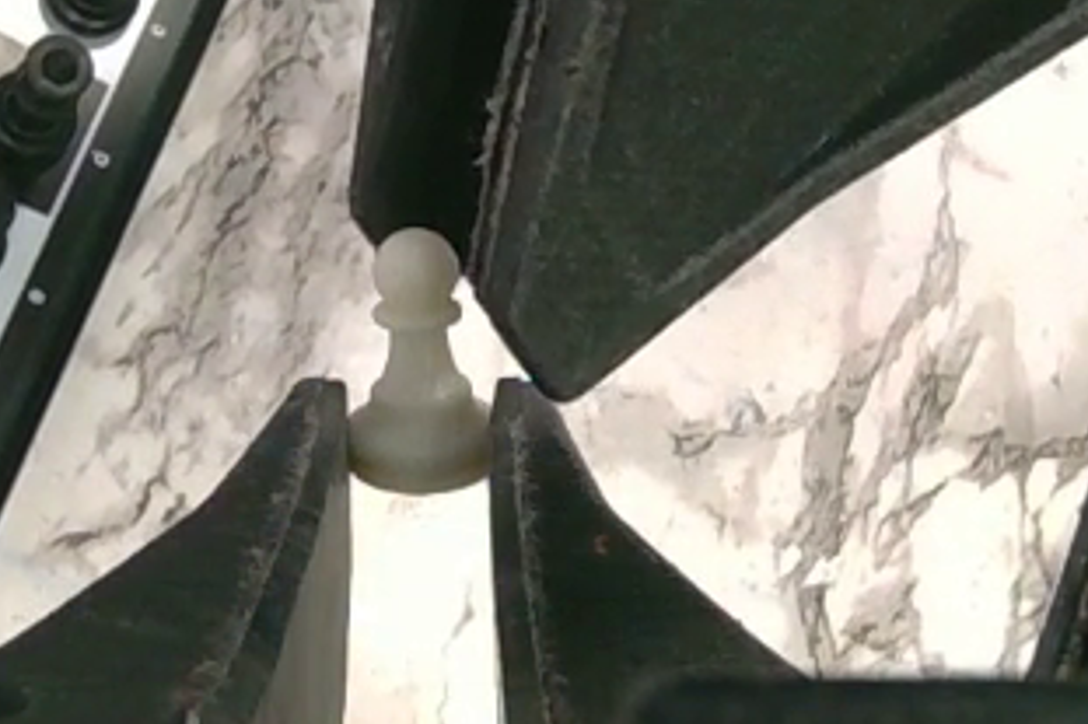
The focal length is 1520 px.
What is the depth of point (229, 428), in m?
0.334
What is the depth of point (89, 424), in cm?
32.1
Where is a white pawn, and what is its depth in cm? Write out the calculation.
Location: (414, 431)
Endpoints: (419, 229), (419, 491)
Apparent span = 491 - 229 = 262 px
Physical span: about 2.5 cm
Depth = focal length * physical span / apparent span = 1520 * 2.5 / 262 = 14.5 cm
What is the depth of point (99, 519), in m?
0.318
